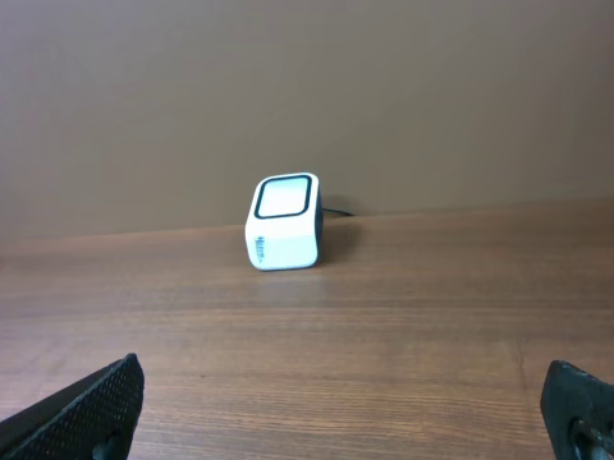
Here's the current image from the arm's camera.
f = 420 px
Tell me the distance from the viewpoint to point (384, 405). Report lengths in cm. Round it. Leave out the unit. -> 31
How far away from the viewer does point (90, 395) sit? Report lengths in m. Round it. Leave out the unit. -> 0.08
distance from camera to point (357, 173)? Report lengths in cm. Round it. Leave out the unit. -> 61
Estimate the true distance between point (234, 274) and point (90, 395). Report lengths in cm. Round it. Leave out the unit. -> 47
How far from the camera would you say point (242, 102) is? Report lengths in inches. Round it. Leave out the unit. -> 24
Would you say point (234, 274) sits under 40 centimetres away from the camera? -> Nope.
